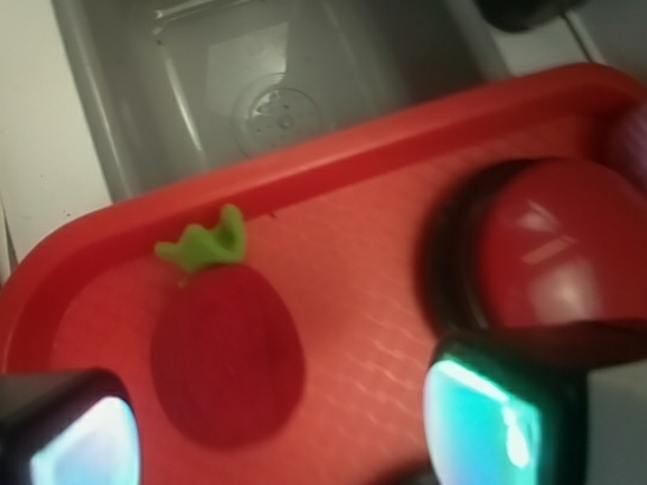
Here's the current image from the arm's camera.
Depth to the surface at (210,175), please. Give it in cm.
Approximately 13.2 cm
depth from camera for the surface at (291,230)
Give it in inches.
Approximately 5.7 in
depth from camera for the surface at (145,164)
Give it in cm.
Approximately 16.3 cm
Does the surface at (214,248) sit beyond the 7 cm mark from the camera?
Yes
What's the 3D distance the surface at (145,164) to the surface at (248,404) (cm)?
Approximately 11.5 cm
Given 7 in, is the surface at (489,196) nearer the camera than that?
Yes
